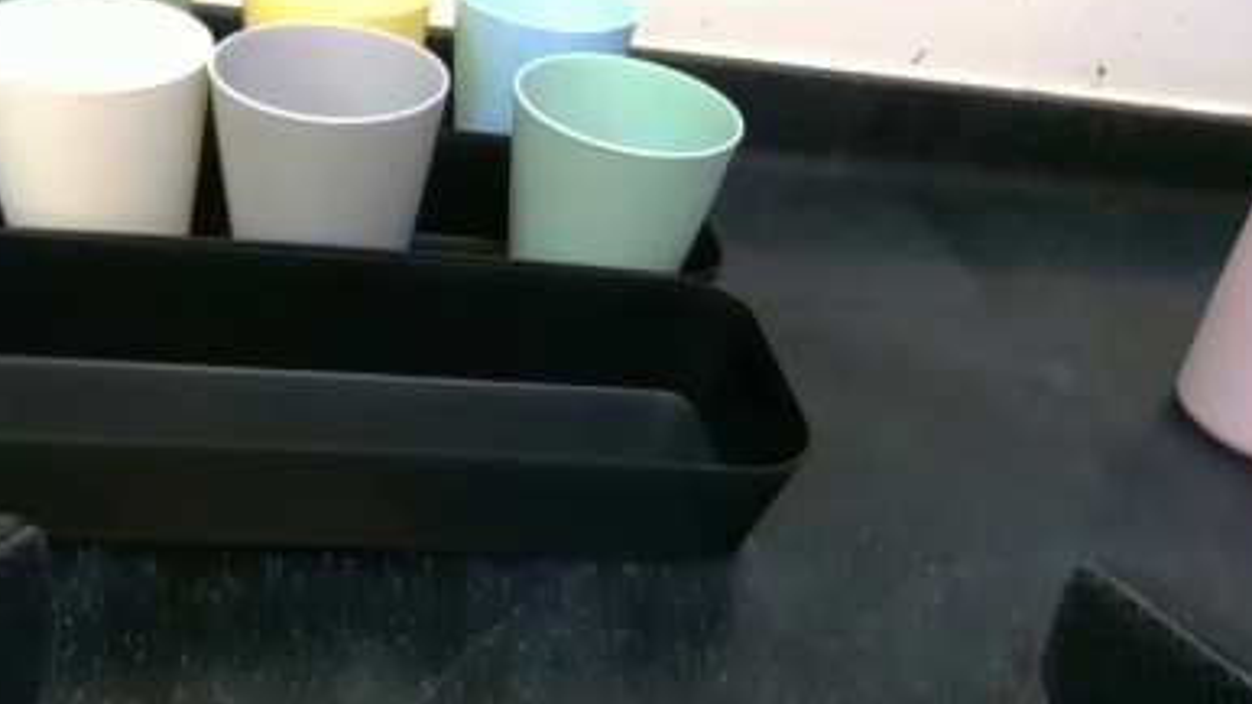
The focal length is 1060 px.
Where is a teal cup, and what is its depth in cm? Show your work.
Position in the image: (673, 128)
Edges: (513, 151), (723, 171)
Size in pixels = √((723 − 513)² + (171 − 151)²) = 211 px
True size ≈ 6.6 cm
Depth = focal length × true size ÷ size in pixels = 1060 × 6.6 ÷ 211 = 33.2 cm
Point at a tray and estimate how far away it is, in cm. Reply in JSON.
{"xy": [141, 390], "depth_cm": 32.1}
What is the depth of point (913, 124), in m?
0.523
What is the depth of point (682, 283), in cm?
33.0
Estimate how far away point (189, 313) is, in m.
0.322
